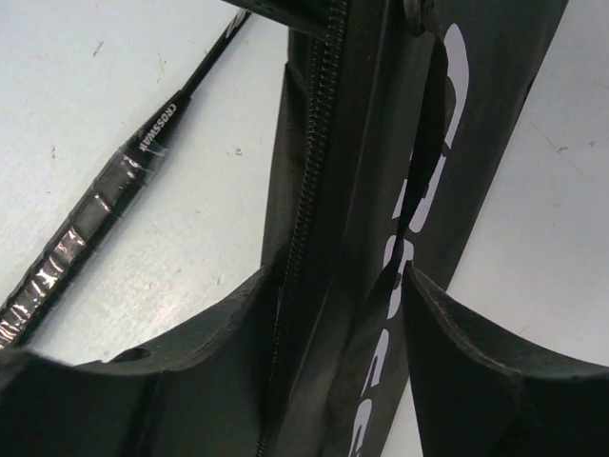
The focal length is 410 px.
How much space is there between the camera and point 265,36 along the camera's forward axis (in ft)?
0.842

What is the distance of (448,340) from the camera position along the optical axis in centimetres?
8.2

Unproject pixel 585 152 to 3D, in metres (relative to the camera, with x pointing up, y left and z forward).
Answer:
(0.051, -0.188, 0.256)

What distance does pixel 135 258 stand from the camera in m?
0.277

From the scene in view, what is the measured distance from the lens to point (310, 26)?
4.11 inches

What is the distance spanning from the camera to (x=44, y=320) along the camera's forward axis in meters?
0.268

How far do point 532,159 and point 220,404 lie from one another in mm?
257

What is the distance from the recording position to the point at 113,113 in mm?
266

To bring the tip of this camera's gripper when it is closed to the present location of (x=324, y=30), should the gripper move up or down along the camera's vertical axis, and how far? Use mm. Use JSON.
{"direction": "up", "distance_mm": 67}

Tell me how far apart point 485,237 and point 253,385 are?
8.32 inches

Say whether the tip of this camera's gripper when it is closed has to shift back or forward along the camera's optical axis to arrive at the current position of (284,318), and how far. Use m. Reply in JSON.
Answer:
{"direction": "back", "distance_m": 0.025}

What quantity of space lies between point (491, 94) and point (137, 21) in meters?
0.218

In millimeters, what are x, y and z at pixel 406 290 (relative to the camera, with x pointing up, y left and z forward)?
(-21, -34, 133)

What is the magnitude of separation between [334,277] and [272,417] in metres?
0.052

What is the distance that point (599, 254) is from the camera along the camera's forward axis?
10.41 inches

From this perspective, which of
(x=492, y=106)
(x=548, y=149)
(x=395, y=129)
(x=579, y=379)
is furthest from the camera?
(x=548, y=149)

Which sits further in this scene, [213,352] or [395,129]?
[395,129]

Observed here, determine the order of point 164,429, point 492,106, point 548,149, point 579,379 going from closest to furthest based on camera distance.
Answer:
point 579,379, point 164,429, point 492,106, point 548,149

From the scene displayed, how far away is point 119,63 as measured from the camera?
0.262 meters

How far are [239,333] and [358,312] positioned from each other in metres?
0.073

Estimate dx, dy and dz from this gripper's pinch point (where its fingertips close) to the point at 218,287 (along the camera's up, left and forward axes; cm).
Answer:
(-2.2, 6.9, 12.9)

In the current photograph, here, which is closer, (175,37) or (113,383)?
(113,383)

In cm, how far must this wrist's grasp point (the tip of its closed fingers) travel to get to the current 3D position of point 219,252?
14.3

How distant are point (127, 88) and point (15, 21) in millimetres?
74

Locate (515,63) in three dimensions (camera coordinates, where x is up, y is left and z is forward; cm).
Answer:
(9.9, -12.7, 23.4)

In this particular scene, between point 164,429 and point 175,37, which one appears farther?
point 175,37

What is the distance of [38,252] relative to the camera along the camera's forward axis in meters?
0.280
